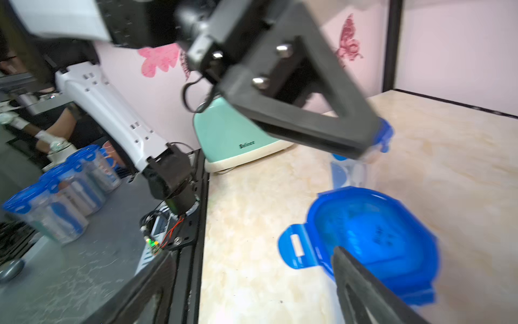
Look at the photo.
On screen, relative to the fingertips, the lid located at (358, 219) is higher.
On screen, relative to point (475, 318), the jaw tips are higher.
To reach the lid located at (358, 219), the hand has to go right.
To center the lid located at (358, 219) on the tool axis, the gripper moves 88 millimetres right and 24 millimetres down.
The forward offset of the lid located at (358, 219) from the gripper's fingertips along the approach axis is 51 millimetres.
